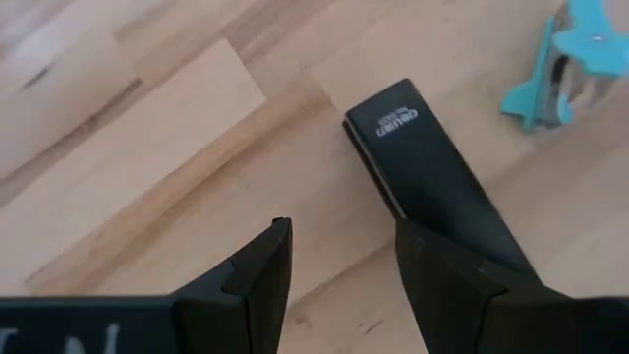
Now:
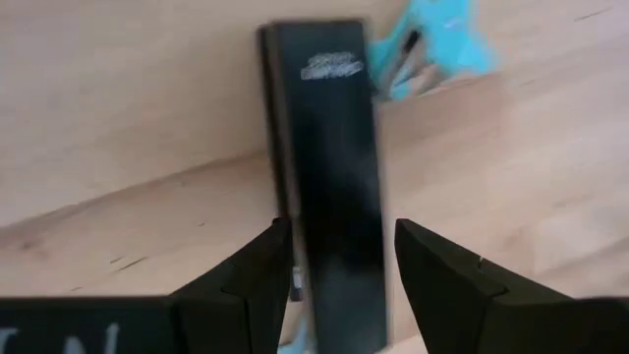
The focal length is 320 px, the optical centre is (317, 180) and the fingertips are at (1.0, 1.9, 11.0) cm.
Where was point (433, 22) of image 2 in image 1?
[573, 46]
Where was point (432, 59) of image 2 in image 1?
[592, 72]
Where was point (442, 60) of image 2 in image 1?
[600, 71]
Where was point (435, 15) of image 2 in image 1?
[576, 39]
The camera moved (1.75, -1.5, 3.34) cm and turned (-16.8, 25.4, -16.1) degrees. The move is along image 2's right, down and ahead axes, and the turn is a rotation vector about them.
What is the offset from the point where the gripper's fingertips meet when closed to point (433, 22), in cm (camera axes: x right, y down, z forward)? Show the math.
Same point in image 1: (573, 46)
Lens distortion: small, but there's too little parallax to triangulate reliably
Depth by eye ≈ 9.4 cm
Right of the camera = (x - centre x) × depth / focal length = (433 - 317) × 9.4 / 320 = 3.4 cm
Down from the camera = (y - centre y) × depth / focal length = (22 - 180) × 9.4 / 320 = -4.6 cm
From the fingertips = (right, down, depth) - fingertips = (3.4, -4.6, 9.4) - (1.0, 1.9, 11.0) = (2.4, -6.5, -1.6) cm
Would the fingertips close on that exact spot? no
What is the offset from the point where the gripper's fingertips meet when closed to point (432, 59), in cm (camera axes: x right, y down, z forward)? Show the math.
Same point in image 1: (592, 72)
Lens distortion: small, but there's too little parallax to triangulate reliably
Depth by eye ≈ 9.5 cm
Right of the camera = (x - centre x) × depth / focal length = (432 - 317) × 9.5 / 320 = 3.4 cm
Down from the camera = (y - centre y) × depth / focal length = (59 - 180) × 9.5 / 320 = -3.6 cm
From the fingertips = (right, down, depth) - fingertips = (3.4, -3.6, 9.5) - (1.0, 1.9, 11.0) = (2.4, -5.5, -1.5) cm
Would the fingertips close on that exact spot? no
